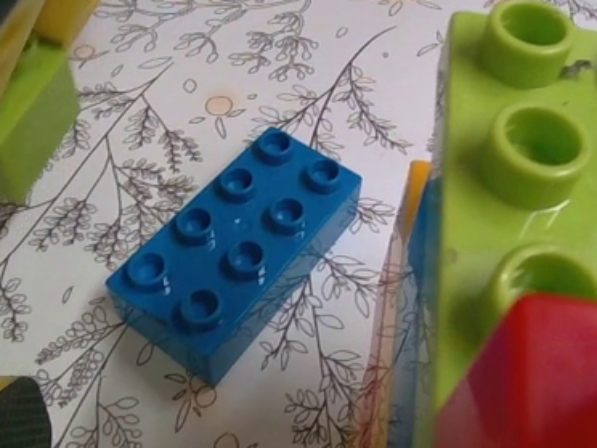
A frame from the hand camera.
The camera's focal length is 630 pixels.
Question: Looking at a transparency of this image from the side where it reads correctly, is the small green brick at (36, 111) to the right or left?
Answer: Left

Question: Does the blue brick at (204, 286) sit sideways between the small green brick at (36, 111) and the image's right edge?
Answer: Yes

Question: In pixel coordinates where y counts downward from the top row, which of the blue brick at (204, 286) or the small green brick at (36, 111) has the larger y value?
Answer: The blue brick

